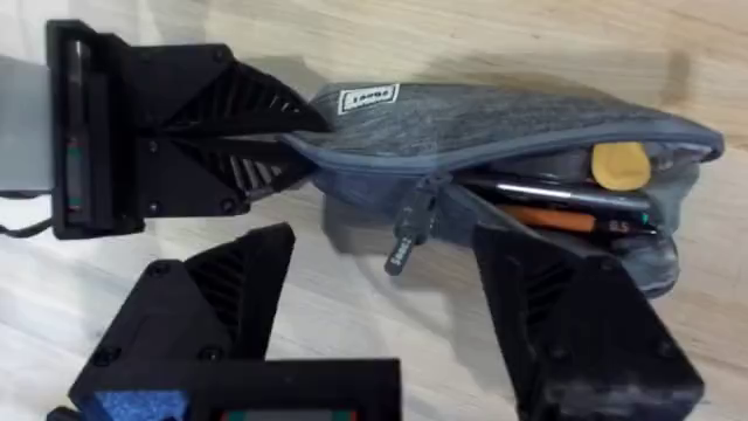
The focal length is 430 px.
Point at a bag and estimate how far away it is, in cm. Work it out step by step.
Location: (416, 133)
Edges: (320, 167), (681, 201)
Size in pixels = √((681 − 320)² + (201 − 167)²) = 363 px
Physical size ≈ 19.7 cm
Distance from the camera = focal length × physical size / size in pixels = 430 × 19.7 / 363 = 23.3 cm
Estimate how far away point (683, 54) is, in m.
0.253
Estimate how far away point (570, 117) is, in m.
0.192
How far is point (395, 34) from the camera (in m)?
0.283
